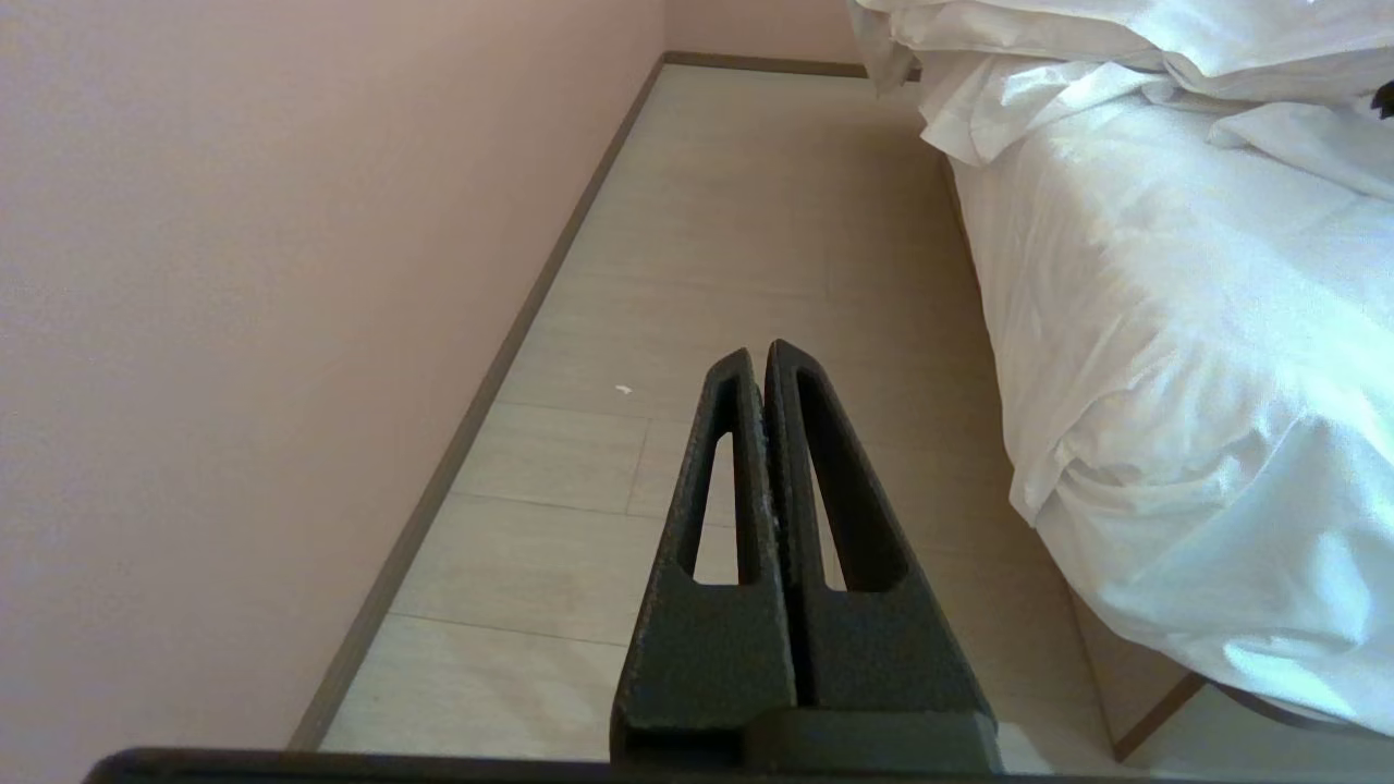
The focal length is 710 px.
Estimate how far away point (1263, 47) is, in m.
0.594
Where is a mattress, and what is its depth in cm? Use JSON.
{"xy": [1183, 262], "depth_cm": 48.7}
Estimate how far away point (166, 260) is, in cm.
49.6
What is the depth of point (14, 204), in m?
0.393
